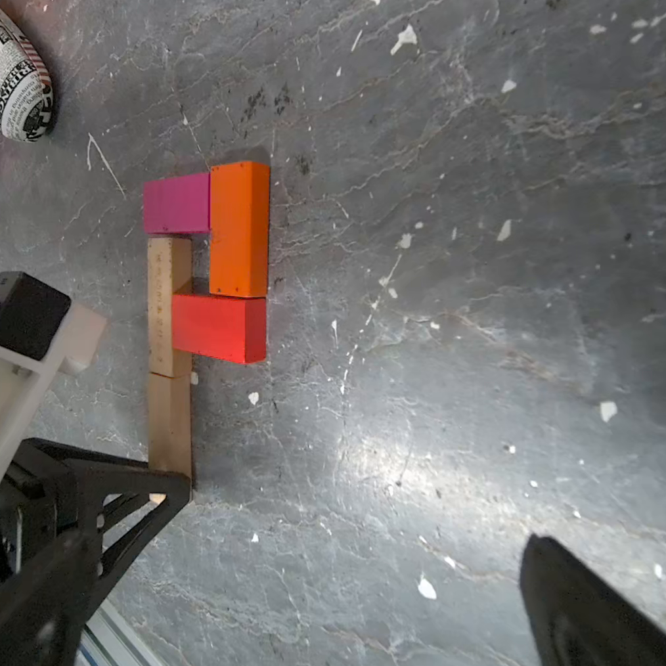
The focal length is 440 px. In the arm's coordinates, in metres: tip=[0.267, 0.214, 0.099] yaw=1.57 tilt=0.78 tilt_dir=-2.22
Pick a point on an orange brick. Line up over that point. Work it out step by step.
Orange brick: pixel (238, 180)
Going straight down, the gripper lands at: (464, 445)
Error right in the picture ≈ -0.103 m
Error up in the picture ≈ 0.103 m
Picture right, in the arm's axes = (cos(yaw), sin(yaw)) = (cos(1.57), sin(1.57)) = (0.001, 1.000)
Picture up, in the arm's axes = (-sin(yaw), cos(yaw)) = (-1.000, 0.001)
Move = error right × picture right + error up × picture up = -0.103 × (0.001, 1.000) + 0.103 × (-1.000, 0.001) = (-0.103, -0.103) m
New position = tip + move = (0.267, 0.214) + (-0.103, -0.103) = (0.164, 0.111) m
Length of the move = √((-0.103)² + (-0.103)²) = 0.146 m
Lined up already (within 0.02 m)? 0.146 ≥ 0.02, so no
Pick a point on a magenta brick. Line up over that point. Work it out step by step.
Magenta brick: pixel (177, 199)
Going straight down, the gripper lands at: (464, 445)
Error right in the picture ≈ -0.152 m
Error up in the picture ≈ 0.100 m
Picture right, in the arm's axes = (cos(yaw), sin(yaw)) = (cos(1.57), sin(1.57)) = (0.001, 1.000)
Picture up, in the arm's axes = (-sin(yaw), cos(yaw)) = (-1.000, 0.001)
Move = error right × picture right + error up × picture up = -0.152 × (0.001, 1.000) + 0.100 × (-1.000, 0.001) = (-0.100, -0.152) m
New position = tip + move = (0.267, 0.214) + (-0.100, -0.152) = (0.167, 0.062) m
Length of the move = √((-0.100)² + (-0.152)²) = 0.182 m
Lined up already (within 0.02 m)? 0.182 ≥ 0.02, so no
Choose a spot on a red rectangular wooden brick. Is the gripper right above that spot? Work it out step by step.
Red rectangular wooden brick: pixel (216, 326)
Going straight down, the gripper lands at: (464, 445)
Error right in the picture ≈ -0.122 m
Error up in the picture ≈ 0.037 m
Picture right, in the arm's axes = (cos(yaw), sin(yaw)) = (cos(1.57), sin(1.57)) = (0.001, 1.000)
Picture up, in the arm's axes = (-sin(yaw), cos(yaw)) = (-1.000, 0.001)
Move = error right × picture right + error up × picture up = -0.122 × (0.001, 1.000) + 0.037 × (-1.000, 0.001) = (-0.037, -0.122) m
New position = tip + move = (0.267, 0.214) + (-0.037, -0.122) = (0.230, 0.092) m
Length of the move = √((-0.037)² + (-0.122)²) = 0.127 m
Lined up (within 0.02 m)? 0.127 ≥ 0.02, so no
